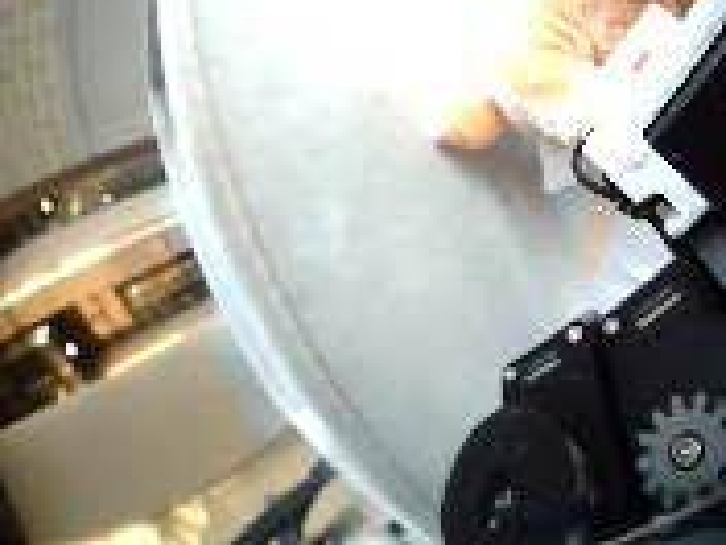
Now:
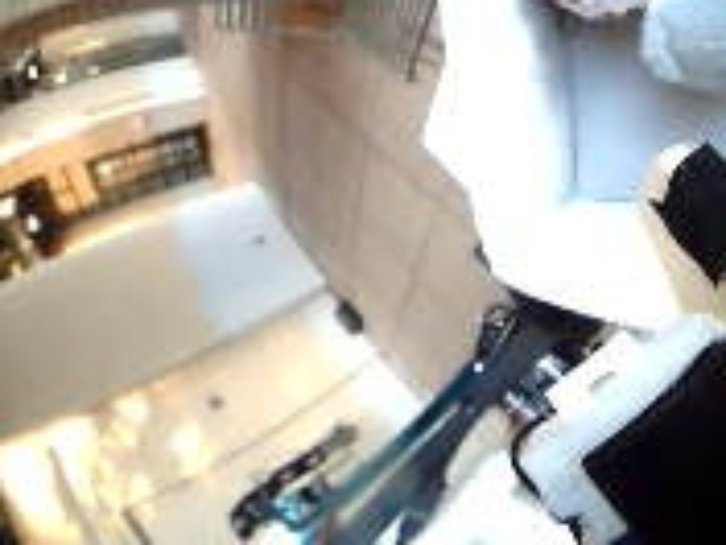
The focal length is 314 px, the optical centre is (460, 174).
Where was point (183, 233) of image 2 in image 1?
[218, 342]
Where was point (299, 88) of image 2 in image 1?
hidden
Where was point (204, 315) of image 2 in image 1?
[249, 418]
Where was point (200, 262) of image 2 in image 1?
[236, 372]
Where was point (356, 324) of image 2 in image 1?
hidden
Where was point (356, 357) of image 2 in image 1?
hidden
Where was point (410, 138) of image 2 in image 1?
hidden
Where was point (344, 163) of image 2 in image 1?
hidden
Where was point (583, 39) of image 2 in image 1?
hidden
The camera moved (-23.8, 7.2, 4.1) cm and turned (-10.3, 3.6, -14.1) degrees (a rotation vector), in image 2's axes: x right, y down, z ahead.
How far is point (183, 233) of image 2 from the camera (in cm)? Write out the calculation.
Same point in image 1: (218, 342)
Lens distortion: too large to triangulate
Depth by eye ≈ 287.8 cm
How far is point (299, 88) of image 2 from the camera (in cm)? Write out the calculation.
Same point in image 1: hidden, so can't triangulate
Depth by eye ≈ 229.9 cm
